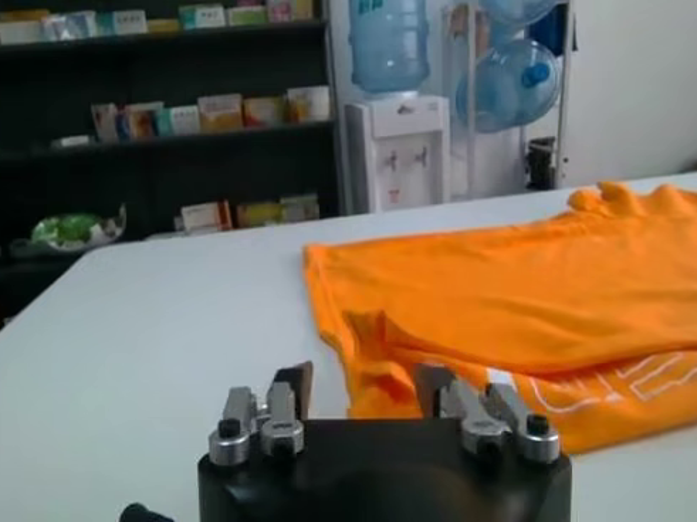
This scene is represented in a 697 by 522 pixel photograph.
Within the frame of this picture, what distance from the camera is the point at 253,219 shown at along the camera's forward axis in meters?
1.82

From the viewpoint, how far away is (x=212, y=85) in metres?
1.72

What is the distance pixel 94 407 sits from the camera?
0.30m

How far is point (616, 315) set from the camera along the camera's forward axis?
0.34 metres

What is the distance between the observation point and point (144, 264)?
544mm

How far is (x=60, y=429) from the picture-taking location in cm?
28.3

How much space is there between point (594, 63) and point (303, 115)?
49.99 inches

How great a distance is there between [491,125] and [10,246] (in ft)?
5.84

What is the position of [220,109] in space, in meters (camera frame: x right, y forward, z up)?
(-0.460, 1.673, 0.542)

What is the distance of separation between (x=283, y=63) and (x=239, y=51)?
0.16 metres

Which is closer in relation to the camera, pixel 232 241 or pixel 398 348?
pixel 398 348

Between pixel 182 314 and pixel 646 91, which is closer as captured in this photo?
pixel 182 314

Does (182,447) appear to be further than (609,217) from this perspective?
No

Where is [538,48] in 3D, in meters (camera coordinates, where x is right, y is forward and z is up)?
(0.644, 1.578, 0.718)

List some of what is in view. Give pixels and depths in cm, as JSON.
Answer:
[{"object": "shirt", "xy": [554, 305], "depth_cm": 36.4}]

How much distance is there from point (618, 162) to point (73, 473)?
2.40m

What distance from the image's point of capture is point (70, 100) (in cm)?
167.6

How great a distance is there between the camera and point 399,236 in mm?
521
